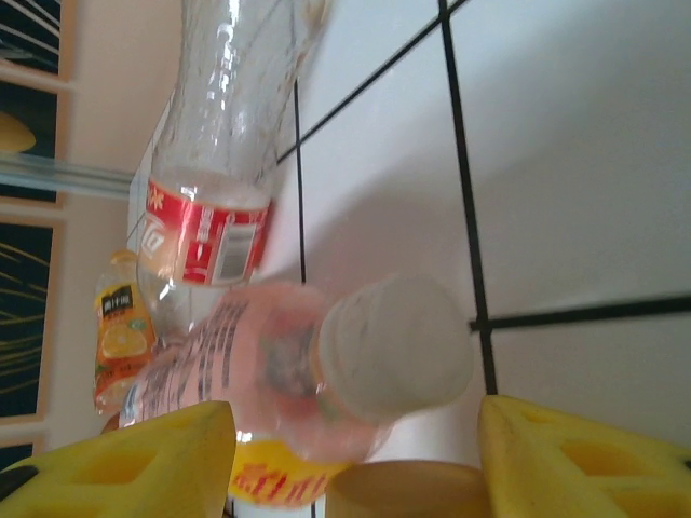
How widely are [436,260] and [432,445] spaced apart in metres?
0.056

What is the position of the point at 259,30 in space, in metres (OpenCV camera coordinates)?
(-0.038, -0.103, 0.186)

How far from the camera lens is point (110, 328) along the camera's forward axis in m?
0.393

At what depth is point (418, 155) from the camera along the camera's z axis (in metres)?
0.144

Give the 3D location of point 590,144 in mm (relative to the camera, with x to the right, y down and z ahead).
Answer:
(56, -27, 96)

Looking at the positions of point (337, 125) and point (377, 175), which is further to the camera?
point (337, 125)

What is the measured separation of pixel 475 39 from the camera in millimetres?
126

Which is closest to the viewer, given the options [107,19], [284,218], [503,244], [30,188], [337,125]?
[503,244]

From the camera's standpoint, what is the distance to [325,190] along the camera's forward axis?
7.55 inches

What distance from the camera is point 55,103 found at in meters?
0.562

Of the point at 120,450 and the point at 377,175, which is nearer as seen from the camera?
the point at 120,450

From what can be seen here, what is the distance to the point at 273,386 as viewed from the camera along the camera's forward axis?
0.359 feet

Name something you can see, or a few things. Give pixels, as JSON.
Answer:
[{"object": "tan cap", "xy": [410, 491]}]

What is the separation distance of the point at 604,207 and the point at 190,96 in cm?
16.7

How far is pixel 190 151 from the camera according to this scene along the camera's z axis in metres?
0.189

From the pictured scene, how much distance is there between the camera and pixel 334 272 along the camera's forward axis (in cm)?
18.1

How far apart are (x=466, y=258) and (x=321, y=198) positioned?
90 mm
